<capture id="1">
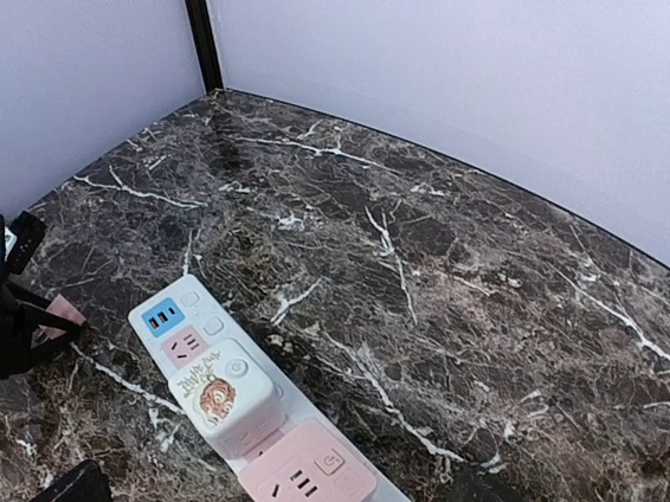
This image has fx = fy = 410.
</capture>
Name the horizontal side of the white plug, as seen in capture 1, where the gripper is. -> right
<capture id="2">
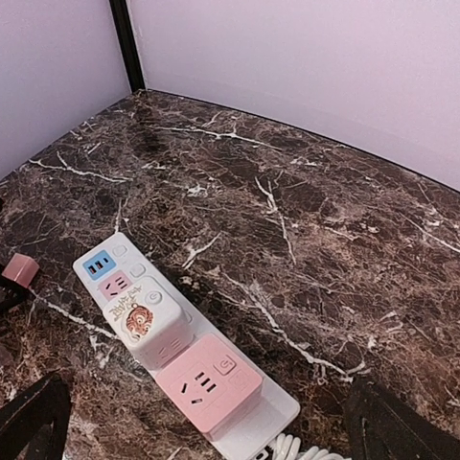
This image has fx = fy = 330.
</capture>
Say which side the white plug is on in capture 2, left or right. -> left
